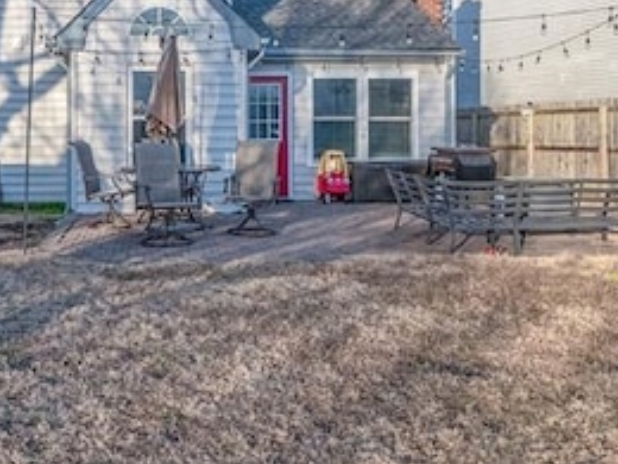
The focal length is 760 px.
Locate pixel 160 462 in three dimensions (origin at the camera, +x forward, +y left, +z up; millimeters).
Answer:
(3619, 703, -1049)

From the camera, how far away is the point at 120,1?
11.7 meters

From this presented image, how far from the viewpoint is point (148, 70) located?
473 inches

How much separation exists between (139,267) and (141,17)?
559 centimetres

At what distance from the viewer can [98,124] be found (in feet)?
39.4

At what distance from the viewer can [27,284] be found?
690cm

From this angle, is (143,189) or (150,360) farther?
(143,189)

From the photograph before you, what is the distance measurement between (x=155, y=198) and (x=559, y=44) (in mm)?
13896

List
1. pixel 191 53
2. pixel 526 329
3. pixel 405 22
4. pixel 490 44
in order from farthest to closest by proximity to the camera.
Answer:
pixel 490 44 > pixel 405 22 > pixel 191 53 > pixel 526 329

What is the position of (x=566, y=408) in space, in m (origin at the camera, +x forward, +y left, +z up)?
(4.69, -1.35, -0.92)

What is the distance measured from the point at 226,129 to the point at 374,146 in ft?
12.6

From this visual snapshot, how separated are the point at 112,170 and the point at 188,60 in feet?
7.16

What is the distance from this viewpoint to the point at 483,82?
23.2 metres

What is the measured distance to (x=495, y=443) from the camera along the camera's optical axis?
414cm

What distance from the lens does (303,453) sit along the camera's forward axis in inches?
152

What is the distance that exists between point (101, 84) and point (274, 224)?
368 cm

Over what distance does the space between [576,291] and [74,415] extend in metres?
5.07

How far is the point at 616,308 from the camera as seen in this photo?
7.07 meters

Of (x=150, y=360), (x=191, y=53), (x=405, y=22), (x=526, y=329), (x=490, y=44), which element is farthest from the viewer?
(x=490, y=44)

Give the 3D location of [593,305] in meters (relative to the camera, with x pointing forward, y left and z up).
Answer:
(7.10, -2.29, -0.56)

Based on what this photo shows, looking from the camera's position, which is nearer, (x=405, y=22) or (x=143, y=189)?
(x=143, y=189)

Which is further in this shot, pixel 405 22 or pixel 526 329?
pixel 405 22

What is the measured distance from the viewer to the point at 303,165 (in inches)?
580
